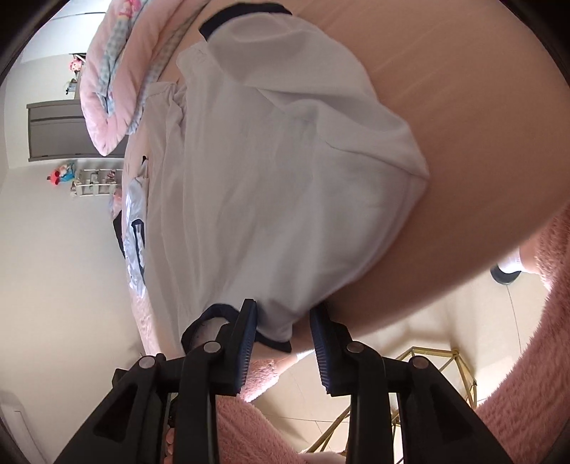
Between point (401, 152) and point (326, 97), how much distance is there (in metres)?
0.047

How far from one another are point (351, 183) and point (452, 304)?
498 millimetres

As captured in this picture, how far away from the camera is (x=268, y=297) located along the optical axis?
115 mm

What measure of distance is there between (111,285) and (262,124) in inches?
92.51

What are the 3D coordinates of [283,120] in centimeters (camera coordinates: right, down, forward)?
(0.0, -7.5, 11.4)

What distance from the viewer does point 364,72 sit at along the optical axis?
0.080 meters

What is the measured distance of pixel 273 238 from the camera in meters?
0.125

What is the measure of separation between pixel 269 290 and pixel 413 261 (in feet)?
0.240

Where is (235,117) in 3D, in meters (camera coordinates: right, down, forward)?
(-0.038, -0.100, 0.145)

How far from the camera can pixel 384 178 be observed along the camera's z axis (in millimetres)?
75

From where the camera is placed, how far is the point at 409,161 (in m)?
0.071

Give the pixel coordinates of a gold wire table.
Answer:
(465,372)

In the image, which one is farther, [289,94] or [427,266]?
[289,94]

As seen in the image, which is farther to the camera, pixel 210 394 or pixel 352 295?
pixel 352 295

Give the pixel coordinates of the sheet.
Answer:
[481,125]

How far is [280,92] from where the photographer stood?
10.6 centimetres

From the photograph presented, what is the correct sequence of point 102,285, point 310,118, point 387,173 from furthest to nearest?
point 102,285 → point 310,118 → point 387,173

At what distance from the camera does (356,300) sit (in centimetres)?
10.5

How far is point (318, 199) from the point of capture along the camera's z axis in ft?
0.316
